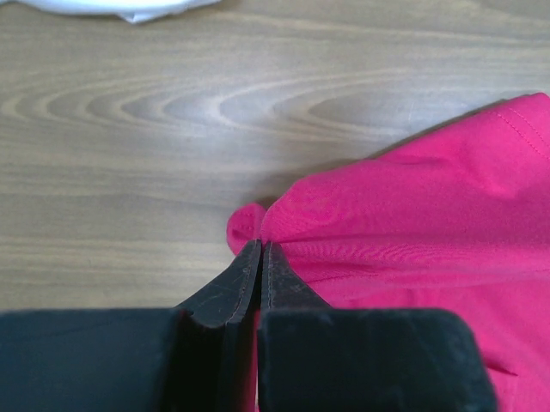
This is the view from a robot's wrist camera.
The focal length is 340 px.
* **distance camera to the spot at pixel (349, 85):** 20.6 centimetres.
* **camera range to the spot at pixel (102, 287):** 24.4 centimetres.
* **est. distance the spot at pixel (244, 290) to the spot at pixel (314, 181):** 11.6 centimetres.
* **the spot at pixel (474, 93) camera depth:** 20.4 centimetres.
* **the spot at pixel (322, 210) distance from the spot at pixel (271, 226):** 3.1 centimetres.
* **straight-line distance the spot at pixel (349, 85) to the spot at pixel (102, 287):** 22.1 centimetres.
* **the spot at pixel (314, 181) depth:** 19.4 centimetres.
